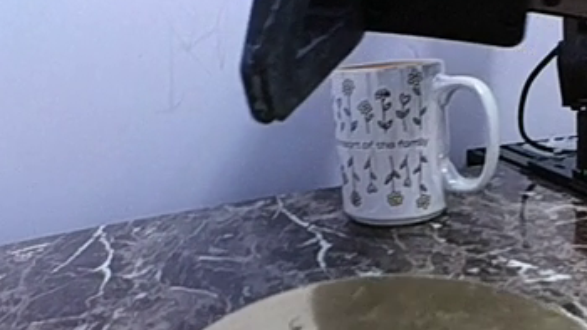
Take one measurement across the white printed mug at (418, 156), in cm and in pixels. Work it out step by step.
Real span ≈ 11.9 cm
Edge pixels: (412, 61), (423, 221)
Apparent span = √((423 - 412)² + (221 - 61)²) = 160 px
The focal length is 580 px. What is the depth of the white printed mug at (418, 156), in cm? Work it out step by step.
Distance from the camera = focal length · real span / apparent span = 580 · 11.9 / 160 = 43.1 cm
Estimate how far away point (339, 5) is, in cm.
15.1
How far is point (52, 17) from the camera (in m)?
0.506
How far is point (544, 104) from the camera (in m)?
0.682
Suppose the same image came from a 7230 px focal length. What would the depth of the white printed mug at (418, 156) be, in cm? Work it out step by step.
Distance from the camera = focal length · real span / apparent span = 7230 · 11.9 / 160 = 537.7 cm
